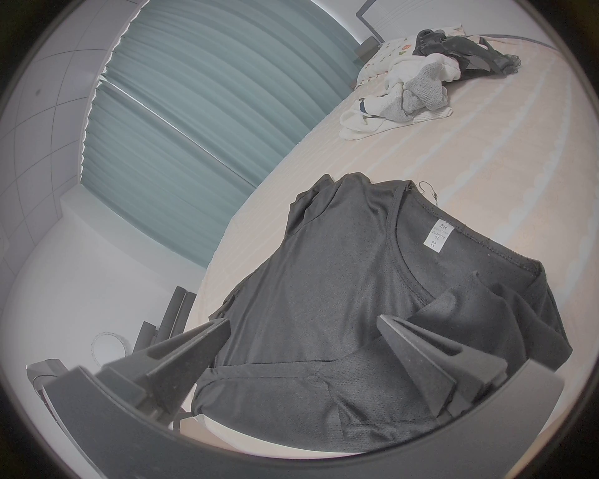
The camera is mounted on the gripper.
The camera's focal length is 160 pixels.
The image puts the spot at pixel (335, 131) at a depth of 0.566 metres.
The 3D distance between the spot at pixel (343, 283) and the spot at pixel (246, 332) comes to 0.222 metres.
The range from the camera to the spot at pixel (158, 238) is 1.889 metres.
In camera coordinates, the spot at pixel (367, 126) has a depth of 0.326 metres.
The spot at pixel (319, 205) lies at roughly 0.317 metres from the camera.
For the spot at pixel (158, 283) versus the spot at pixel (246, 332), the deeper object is the spot at pixel (158, 283).
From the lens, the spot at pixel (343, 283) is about 0.189 metres away.
